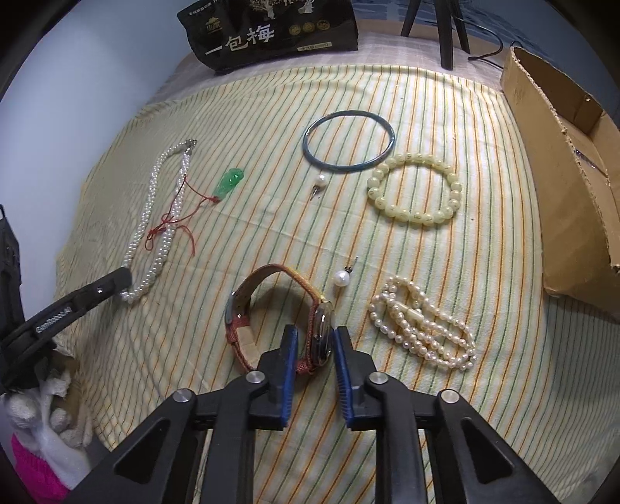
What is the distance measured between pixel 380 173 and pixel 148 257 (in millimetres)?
199

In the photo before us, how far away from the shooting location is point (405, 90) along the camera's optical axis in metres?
0.16

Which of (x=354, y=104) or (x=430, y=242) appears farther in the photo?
(x=354, y=104)

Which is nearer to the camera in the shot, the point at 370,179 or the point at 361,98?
the point at 370,179

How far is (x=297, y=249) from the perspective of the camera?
14.4cm

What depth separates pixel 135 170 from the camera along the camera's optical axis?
0.23 meters

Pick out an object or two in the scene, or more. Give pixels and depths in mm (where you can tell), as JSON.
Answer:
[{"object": "yellow bead bracelet", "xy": [453, 186]}, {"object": "dark bangle", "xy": [341, 167]}, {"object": "green pendant", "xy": [229, 182], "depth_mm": 175}, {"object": "open cardboard box", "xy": [561, 174]}, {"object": "black printed box", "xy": [271, 30]}, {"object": "red-strapped watch", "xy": [271, 306], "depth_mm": 138}]

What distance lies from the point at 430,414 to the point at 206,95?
1.233ft

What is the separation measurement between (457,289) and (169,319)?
19.4cm

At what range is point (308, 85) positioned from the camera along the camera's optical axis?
0.19 m

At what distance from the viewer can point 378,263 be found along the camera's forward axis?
129mm

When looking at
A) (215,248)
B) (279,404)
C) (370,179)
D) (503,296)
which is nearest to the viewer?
(279,404)

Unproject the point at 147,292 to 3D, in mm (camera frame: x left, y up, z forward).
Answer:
(140, -19, 167)

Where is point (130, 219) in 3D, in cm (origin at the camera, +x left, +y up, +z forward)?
(19.6, 5.4, 19.8)

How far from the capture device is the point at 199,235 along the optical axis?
0.548 ft

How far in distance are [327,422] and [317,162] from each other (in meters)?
0.17

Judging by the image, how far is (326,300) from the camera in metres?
0.12

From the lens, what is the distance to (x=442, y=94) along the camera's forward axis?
15.3 centimetres
